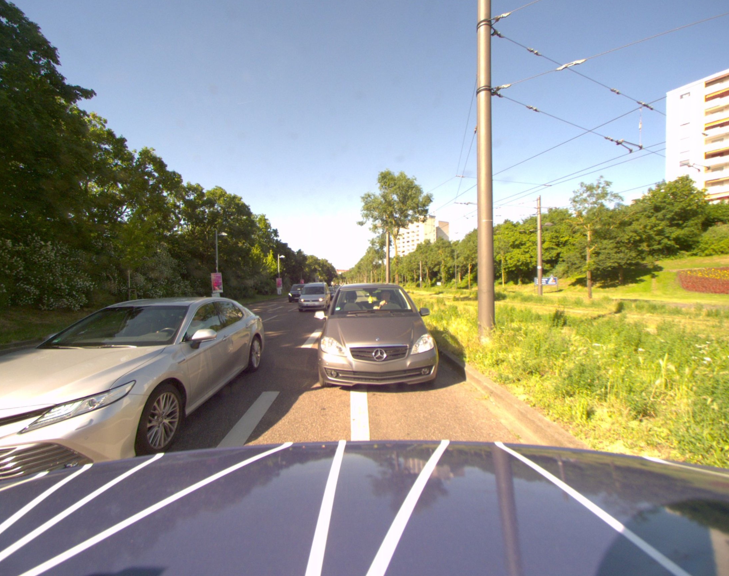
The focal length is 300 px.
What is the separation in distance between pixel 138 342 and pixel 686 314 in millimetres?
18546

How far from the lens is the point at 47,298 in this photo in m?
13.0

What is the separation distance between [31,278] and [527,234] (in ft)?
185

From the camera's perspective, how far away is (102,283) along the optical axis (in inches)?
713

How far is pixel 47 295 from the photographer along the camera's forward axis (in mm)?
13125

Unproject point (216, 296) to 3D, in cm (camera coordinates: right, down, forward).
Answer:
(-1220, 70, 2403)

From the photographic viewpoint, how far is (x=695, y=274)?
34206mm

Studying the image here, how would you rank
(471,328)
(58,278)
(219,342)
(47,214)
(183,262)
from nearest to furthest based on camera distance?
(219,342)
(471,328)
(47,214)
(58,278)
(183,262)

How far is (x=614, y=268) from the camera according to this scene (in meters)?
42.4

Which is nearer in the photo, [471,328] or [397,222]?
[471,328]

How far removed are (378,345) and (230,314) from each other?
2.81 metres

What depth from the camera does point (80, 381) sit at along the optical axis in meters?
2.48

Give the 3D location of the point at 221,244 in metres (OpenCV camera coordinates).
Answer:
(-14.45, -4.32, 29.43)

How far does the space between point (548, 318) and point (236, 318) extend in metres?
9.42

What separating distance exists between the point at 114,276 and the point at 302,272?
5392 cm

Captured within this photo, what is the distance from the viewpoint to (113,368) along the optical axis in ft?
9.28

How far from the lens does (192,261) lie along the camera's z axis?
27027mm

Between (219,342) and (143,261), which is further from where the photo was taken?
(143,261)

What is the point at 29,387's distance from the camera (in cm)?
235

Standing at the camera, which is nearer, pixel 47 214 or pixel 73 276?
pixel 47 214

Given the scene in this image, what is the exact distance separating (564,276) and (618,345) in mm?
47604

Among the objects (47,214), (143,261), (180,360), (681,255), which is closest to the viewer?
(180,360)

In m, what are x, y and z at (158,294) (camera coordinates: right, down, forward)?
(-13.74, 0.40, 19.14)
